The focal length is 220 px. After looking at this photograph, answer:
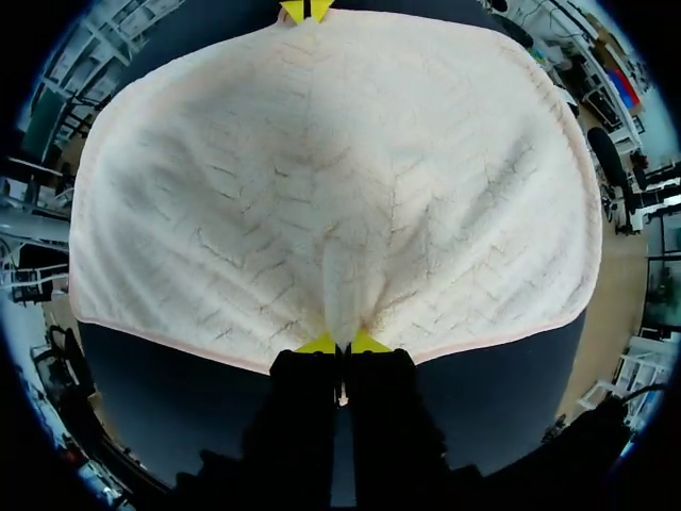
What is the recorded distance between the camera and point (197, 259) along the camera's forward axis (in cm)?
12.9

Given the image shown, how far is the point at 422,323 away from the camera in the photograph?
126mm

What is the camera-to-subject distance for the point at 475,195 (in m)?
0.13

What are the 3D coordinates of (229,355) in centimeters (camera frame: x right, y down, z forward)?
(-8.0, 7.0, 12.7)

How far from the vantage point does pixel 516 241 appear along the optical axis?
126 mm

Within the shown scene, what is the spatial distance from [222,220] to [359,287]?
0.316 feet

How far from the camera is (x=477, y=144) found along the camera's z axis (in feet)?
0.42

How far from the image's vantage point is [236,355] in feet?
0.42

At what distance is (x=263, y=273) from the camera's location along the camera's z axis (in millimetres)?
127

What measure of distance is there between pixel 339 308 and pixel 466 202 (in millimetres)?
102

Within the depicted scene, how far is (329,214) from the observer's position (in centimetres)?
12.8

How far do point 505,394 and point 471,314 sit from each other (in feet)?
0.34

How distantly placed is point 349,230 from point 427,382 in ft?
0.39

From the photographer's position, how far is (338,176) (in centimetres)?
12.8

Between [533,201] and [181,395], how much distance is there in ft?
1.12

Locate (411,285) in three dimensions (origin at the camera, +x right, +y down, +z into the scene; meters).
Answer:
(0.038, 0.019, 0.125)

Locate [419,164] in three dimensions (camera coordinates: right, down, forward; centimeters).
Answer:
(4.6, -5.5, 12.7)

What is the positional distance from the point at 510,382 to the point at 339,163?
221mm
